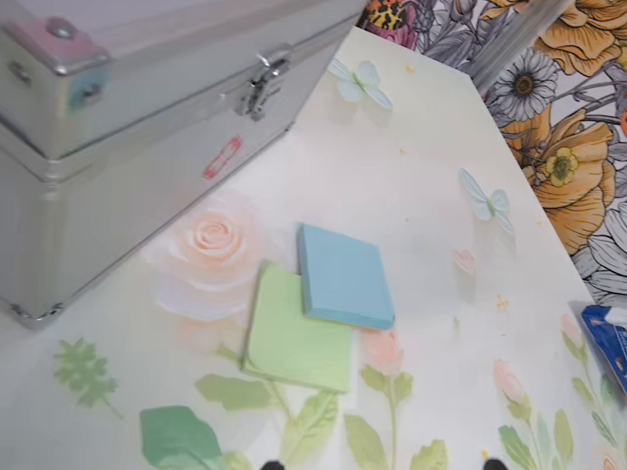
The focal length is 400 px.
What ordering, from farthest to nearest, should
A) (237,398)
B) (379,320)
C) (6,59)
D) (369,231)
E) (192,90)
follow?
1. (369,231)
2. (379,320)
3. (237,398)
4. (192,90)
5. (6,59)

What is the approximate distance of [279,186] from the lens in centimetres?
36.9

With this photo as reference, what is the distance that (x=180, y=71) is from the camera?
16.2 cm

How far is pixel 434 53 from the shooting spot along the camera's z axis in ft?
2.41

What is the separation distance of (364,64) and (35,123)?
49.2 centimetres

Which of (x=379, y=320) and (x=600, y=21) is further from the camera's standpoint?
(x=600, y=21)

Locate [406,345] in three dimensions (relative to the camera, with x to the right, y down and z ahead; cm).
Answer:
(8.2, 9.1, 34.3)

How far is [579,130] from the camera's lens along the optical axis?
65.6 cm

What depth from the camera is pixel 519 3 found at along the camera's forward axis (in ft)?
2.27

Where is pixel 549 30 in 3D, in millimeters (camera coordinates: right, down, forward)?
(436, -355, 696)

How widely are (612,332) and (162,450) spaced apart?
561 mm

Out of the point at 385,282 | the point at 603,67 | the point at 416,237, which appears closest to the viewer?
the point at 385,282

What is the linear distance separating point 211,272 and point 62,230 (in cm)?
12.5

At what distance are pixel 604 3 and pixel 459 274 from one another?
548 millimetres

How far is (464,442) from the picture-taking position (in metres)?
0.32

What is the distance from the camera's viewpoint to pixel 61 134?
0.13 meters

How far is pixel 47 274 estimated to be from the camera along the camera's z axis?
196 mm

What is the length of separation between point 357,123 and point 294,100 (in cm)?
15.9

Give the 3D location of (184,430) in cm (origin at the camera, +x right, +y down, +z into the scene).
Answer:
(-6.9, 10.2, 23.6)

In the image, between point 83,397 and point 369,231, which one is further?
point 369,231

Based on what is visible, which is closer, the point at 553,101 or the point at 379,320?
the point at 379,320

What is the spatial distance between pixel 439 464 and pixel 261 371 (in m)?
0.16

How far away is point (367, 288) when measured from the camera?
1.092ft
